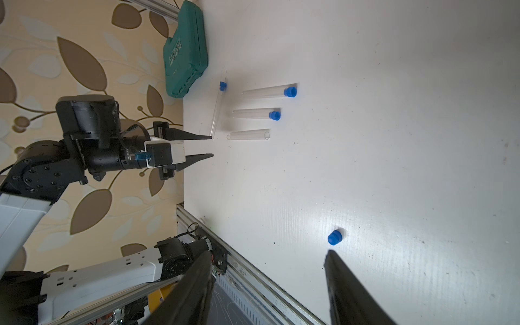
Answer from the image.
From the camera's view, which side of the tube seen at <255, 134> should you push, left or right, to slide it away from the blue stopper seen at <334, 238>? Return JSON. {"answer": "right"}
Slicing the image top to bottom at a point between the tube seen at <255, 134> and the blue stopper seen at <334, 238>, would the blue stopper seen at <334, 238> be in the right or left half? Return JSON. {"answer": "right"}
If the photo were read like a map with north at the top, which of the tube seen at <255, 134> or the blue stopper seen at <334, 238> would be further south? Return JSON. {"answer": "the blue stopper"}
